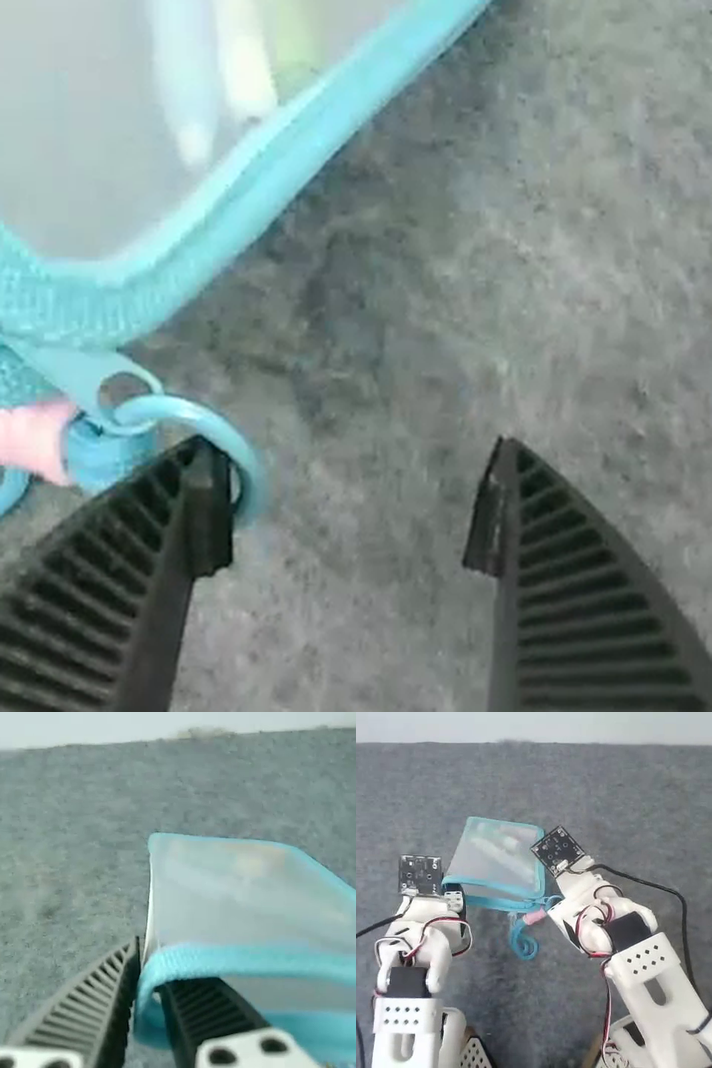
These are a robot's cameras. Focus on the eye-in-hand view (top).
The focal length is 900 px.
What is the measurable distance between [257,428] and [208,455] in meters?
0.093

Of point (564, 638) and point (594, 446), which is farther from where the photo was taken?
point (594, 446)

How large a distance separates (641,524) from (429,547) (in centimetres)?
5.5

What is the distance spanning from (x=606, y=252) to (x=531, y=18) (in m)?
0.068

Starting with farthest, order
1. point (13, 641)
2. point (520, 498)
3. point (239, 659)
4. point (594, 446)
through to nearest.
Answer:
point (594, 446) > point (239, 659) > point (520, 498) > point (13, 641)

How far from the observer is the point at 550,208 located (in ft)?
0.793

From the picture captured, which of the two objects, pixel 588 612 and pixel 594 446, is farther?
pixel 594 446

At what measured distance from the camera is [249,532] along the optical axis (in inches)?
8.48

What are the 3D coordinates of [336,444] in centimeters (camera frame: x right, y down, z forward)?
(-0.5, 2.2, 22.2)

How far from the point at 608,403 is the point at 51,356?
15.3 cm

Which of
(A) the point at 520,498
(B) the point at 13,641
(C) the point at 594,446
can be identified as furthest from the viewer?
(C) the point at 594,446

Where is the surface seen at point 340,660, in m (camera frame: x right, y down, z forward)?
(-0.004, 0.072, 0.216)

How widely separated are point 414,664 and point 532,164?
13.1 centimetres

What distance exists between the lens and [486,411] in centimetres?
23.0

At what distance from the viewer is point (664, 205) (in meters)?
0.248

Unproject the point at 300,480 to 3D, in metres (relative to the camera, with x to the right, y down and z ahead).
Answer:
(-0.014, 0.030, 0.219)

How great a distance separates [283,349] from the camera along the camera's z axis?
22.2cm

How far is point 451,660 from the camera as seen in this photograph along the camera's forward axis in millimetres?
221

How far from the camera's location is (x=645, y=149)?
0.249 meters

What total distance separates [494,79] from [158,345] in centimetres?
11.5

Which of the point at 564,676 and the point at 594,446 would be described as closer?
the point at 564,676

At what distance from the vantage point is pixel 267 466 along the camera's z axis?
0.715 feet

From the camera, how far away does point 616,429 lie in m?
0.236
